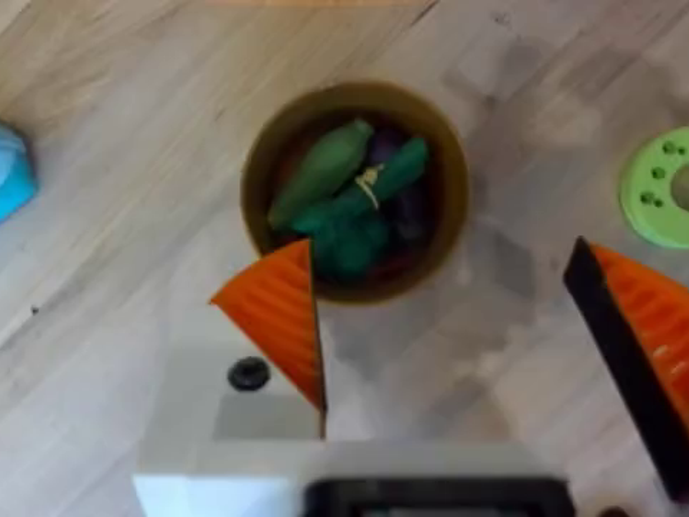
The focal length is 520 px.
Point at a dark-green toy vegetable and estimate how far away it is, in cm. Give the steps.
Position in the image: (335, 157)
Endpoints: (269, 224), (368, 125)
Size in the image = √((368 − 269)² + (224 − 125)²) = 140 px
Real size ≈ 9.0 cm
Distance from the camera = focal length × real size ÷ size in the image = 520 × 9.0 ÷ 140 = 33.4 cm
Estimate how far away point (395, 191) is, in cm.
33.3
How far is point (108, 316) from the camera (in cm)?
41.9
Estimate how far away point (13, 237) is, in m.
0.422
